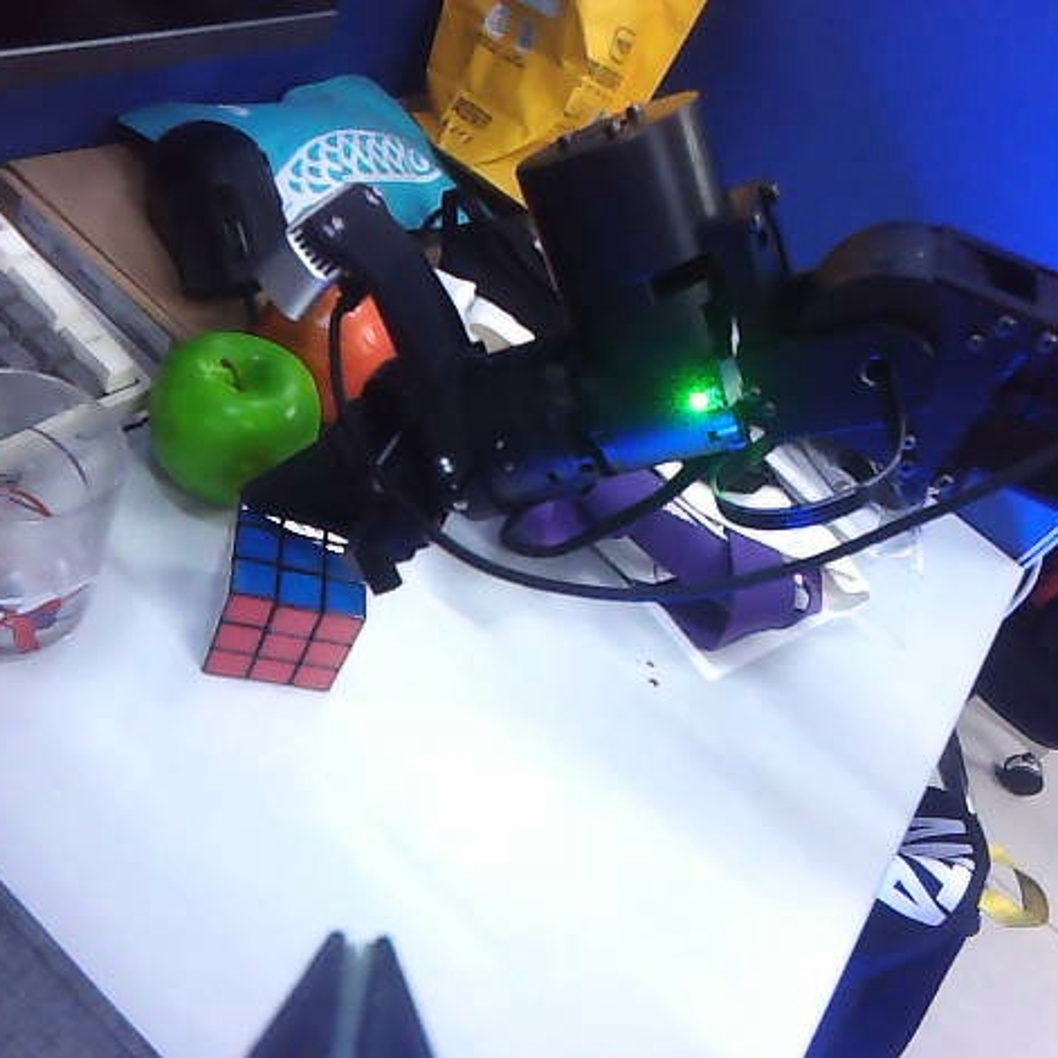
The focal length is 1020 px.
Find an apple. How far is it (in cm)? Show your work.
Location: (236, 409)
Edges: (158, 460), (293, 355)
Apparent span = √((293 - 158)² + (460 - 355)²) = 171 px
Physical span ≈ 8.0 cm
Depth = focal length · physical span / apparent span = 1020 · 8.0 / 171 = 47.7 cm
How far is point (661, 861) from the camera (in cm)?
46.5
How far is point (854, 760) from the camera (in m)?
0.556
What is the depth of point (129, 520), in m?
0.476
